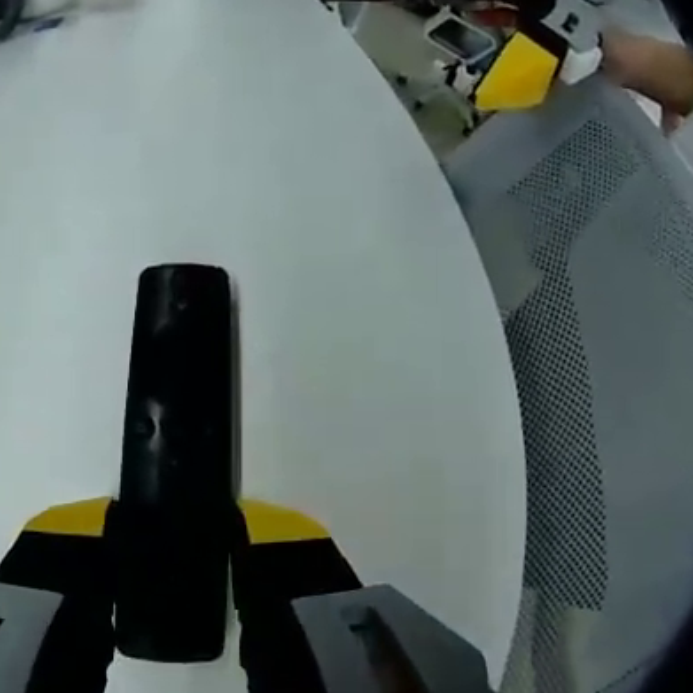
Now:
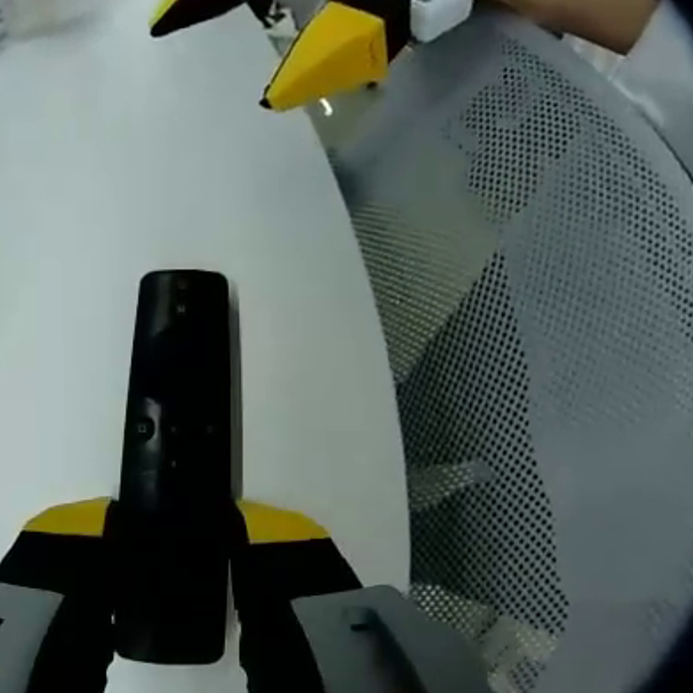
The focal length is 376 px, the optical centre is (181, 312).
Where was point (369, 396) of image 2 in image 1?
[499, 388]
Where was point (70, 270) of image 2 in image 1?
[243, 258]
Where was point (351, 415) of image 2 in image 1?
[489, 404]
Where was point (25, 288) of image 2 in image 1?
hidden
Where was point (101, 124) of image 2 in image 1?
[228, 107]
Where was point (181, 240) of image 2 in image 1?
[346, 237]
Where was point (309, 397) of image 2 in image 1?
[462, 389]
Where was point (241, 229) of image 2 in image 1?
[392, 232]
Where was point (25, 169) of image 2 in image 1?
[156, 143]
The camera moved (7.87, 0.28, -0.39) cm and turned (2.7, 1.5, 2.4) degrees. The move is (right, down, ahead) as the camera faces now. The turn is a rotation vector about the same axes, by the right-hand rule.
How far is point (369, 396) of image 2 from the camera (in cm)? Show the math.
Same point in image 1: (499, 388)
Lens distortion: too large to triangulate
Depth ≈ 14.2 cm
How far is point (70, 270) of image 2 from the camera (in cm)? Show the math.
Same point in image 1: (243, 258)
Lens distortion: small
Corrected for the turn = (243, 258) rotated by (-2.7, -1.5, -2.4) degrees = (231, 274)
Shift in x = 231 - 70 = 161 px
Pixels from centre = 231 - 181 = 50 px
Depth = (focal length × move right - pixels from centre × move ahead) / shift = (376 × 7.87 - 50 × (-0.39)) / 161 = (2959.12 - (-19.5)) / 161 = 2978.62 / 161 = 18.5 cm
